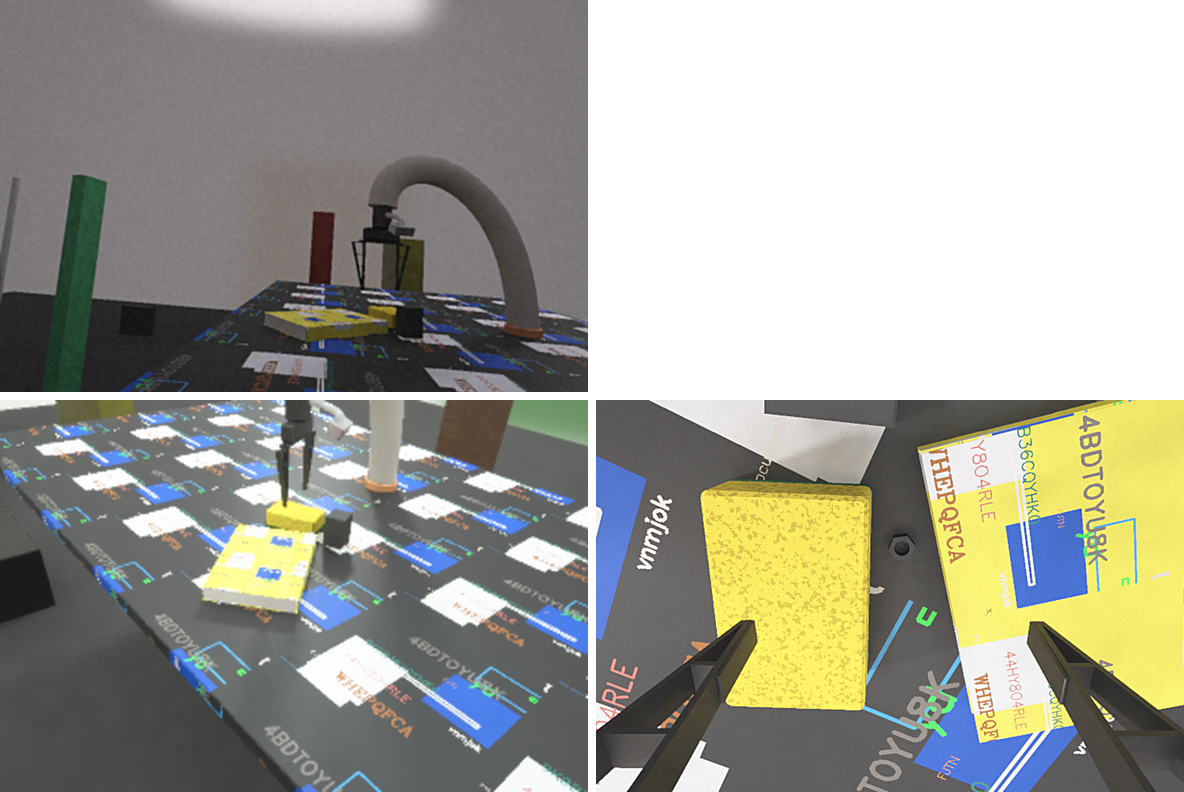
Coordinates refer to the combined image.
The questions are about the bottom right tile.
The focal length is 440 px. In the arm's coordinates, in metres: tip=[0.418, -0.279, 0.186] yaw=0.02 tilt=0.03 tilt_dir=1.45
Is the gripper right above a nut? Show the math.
Nut: pixel (902, 555)
Spot straight below the gripper: (891, 557)
Offset right in the image ≈ 0.005 m
Offset up in the image ≈ 0.002 m
Image right, in the arm's axes = (cos(yaw), sin(yaw)) = (cos(0.02), sin(0.02)) = (1.000, 0.020)
Image up, in the arm's axes = (-sin(yaw), cos(yaw)) = (-0.020, 1.000)
Move = offset right × image right + offset up × image up = 0.005 × (1.000, 0.020) + 0.002 × (-0.020, 1.000) = (0.005, 0.002) m
Goal = tip + move = (0.418, -0.279) + (0.005, 0.002) = (0.423, -0.277) m
Distance to move = √(0.005² + 0.002²) = 0.005 m
Lined up (within 0.02 m)? 0.005 < 0.02, so yes
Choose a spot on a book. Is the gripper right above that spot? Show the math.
Book: pixel (1091, 553)
Spot straight below the gripper: (891, 557)
Offset right in the image ≈ 0.097 m
Offset up in the image ≈ 0.010 m
Image right, in the arm's axes = (cos(yaw), sin(yaw)) = (cos(0.02), sin(0.02)) = (1.000, 0.020)
Image up, in the arm's axes = (-sin(yaw), cos(yaw)) = (-0.020, 1.000)
Move = offset right × image right + offset up × image up = 0.097 × (1.000, 0.020) + 0.010 × (-0.020, 1.000) = (0.097, 0.012) m
Goal = tip + move = (0.418, -0.279) + (0.097, 0.012) = (0.515, -0.267) m
Distance to move = √(0.097² + 0.012²) = 0.098 m
Lined up (within 0.02 m)? 0.098 ≥ 0.02, so no
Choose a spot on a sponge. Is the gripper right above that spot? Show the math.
Sponge: pixel (794, 588)
Spot straight below the gripper: (891, 557)
Offset right in the image ≈ -0.047 m
Offset up in the image ≈ -0.003 m
Image right, in the arm's axes = (cos(yaw), sin(yaw)) = (cos(0.02), sin(0.02)) = (1.000, 0.020)
Image up, in the arm's axes = (-sin(yaw), cos(yaw)) = (-0.020, 1.000)
Move = offset right × image right + offset up × image up = -0.047 × (1.000, 0.020) + (-0.003) × (-0.020, 1.000) = (-0.047, -0.004) m
Goal = tip + move = (0.418, -0.279) + (-0.047, -0.004) = (0.371, -0.283) m
Distance to move = √((-0.047)² + (-0.004)²) = 0.047 m
Lined up (within 0.02 m)? 0.047 ≥ 0.02, so no
